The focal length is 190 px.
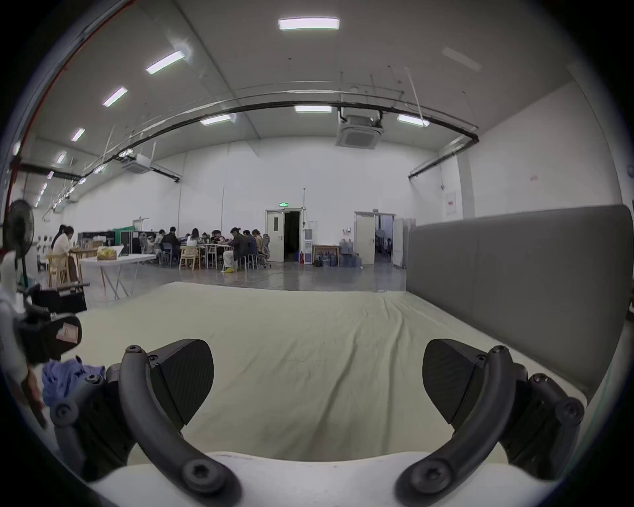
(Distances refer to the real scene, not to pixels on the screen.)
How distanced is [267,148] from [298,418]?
858.3 centimetres

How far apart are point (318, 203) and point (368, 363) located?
23.552 ft

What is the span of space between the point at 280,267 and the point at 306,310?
17.932 feet

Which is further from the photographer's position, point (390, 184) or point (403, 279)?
point (390, 184)

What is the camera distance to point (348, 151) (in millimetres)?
7143

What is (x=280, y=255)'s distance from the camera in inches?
294.03

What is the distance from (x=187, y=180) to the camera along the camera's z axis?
6.955m

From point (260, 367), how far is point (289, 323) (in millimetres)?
335

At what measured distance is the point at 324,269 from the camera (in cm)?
615.7

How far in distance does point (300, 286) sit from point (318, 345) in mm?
3345

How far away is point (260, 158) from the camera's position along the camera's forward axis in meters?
7.076

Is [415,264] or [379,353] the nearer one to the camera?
[379,353]

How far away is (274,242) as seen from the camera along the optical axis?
7.421 meters

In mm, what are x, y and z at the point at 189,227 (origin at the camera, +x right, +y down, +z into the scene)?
(-5667, -1173, 7105)

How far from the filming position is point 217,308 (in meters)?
0.910

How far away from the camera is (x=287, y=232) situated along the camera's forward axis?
7757 millimetres

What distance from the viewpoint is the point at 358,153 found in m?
7.158

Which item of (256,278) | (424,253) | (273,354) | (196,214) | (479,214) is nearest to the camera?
(273,354)

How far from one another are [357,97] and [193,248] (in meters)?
6.498

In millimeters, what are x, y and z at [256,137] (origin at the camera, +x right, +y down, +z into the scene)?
(-2472, -4797, 6522)

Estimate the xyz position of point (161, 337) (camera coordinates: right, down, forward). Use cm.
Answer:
(-59.4, 32.0, 50.7)

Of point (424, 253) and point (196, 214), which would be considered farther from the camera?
point (196, 214)

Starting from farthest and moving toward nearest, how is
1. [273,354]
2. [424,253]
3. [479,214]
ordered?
[479,214] > [424,253] > [273,354]
